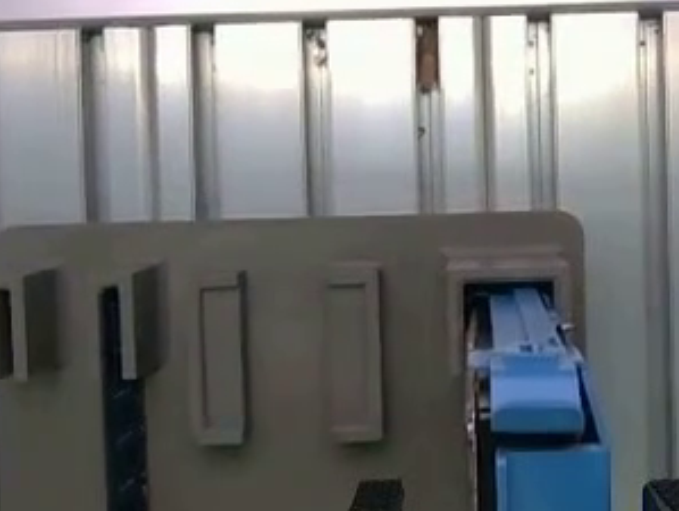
[request] Distance between the disk at (x=543, y=491) and the grey fixture at (x=271, y=298) please
[reply] 0.172 meters.
[request] Which of the disk at (x=543, y=491) and the grey fixture at (x=271, y=298) is at the front, depth-wise?
[reply] The disk.
[request] What is the distance between the camera and point (x=353, y=101)?
[reply] 0.321 meters.
[request] For this image, is point (x=153, y=205) less than 0.8 meters away from the camera?
[reply] Yes.
[request] Guess how far point (x=21, y=89) is from the lens.
[reply] 0.338 meters.
[request] Depth reading at point (x=659, y=46)?
[reply] 0.307 meters.
[request] Camera-to-point (x=359, y=344) range?
[reply] 0.313 meters.
